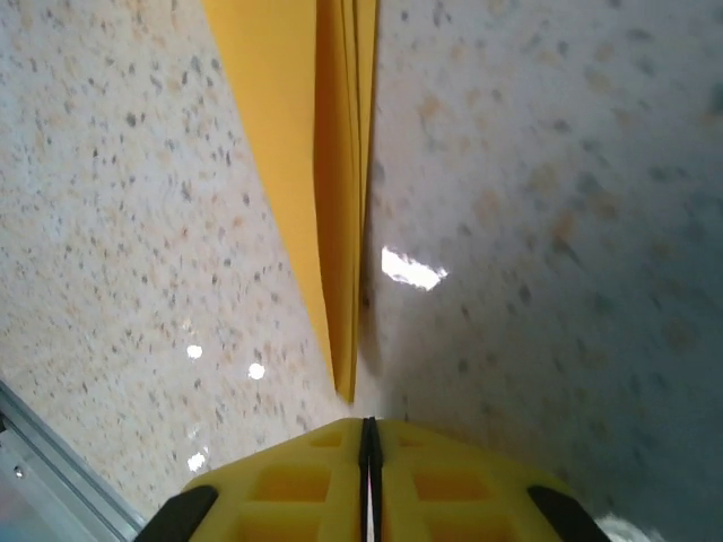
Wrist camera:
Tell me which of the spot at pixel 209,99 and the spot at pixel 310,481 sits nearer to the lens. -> the spot at pixel 310,481
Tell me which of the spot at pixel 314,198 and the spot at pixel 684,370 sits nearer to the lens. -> the spot at pixel 684,370
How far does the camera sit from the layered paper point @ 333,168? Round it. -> 8 centimeters
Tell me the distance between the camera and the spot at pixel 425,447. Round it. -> 7 centimeters
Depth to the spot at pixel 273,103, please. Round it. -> 8 centimeters
